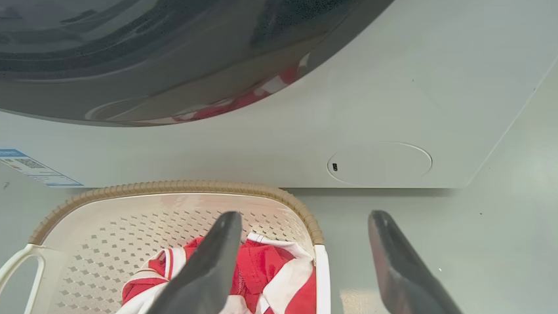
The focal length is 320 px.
Query: Who's farther from the camera here, point x=527, y=166 or point x=471, y=282?
Result: Point x=527, y=166.
Query: How far apart are point x=522, y=143 and point x=527, y=166 in real space, point to point?
Result: About 3.4 cm.
Query: So how far is point x=337, y=239 from point x=330, y=238?
Result: About 0.8 cm.
Query: Find out if point x=451, y=248 is farther than 20 cm from the camera
Result: Yes.
